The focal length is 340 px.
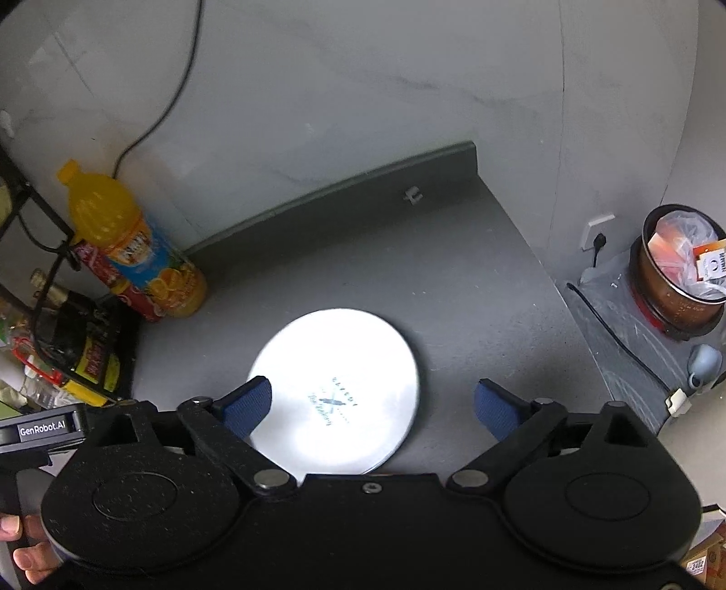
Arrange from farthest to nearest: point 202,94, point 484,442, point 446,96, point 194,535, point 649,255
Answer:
1. point 649,255
2. point 446,96
3. point 202,94
4. point 484,442
5. point 194,535

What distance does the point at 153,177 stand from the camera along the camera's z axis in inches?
13.80

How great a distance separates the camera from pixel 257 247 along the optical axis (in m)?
0.467

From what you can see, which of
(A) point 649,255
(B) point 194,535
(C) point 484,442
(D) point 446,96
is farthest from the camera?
(A) point 649,255

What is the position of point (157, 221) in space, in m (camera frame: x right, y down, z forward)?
(-0.311, -0.113, 0.404)

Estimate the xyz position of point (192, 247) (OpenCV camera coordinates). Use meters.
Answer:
(-0.274, -0.080, 0.455)

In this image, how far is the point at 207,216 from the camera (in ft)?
1.390

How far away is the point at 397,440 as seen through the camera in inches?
10.08

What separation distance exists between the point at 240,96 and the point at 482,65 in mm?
290

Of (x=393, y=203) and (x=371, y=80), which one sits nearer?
(x=371, y=80)

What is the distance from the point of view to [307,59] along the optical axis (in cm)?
29.2

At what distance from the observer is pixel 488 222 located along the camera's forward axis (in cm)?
38.9

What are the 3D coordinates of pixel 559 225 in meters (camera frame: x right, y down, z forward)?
(0.374, -0.150, 0.592)

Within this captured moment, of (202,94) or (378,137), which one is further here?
(378,137)

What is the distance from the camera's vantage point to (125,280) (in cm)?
38.8

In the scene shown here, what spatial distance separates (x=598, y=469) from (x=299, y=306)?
14.67 inches

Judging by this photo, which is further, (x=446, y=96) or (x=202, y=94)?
(x=446, y=96)

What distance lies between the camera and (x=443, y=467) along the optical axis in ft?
0.851

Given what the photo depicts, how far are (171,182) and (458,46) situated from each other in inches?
15.57

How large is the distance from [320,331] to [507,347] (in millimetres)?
186

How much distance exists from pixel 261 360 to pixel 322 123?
280 millimetres

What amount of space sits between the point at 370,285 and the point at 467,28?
33.3 cm

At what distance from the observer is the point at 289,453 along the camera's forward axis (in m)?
0.286
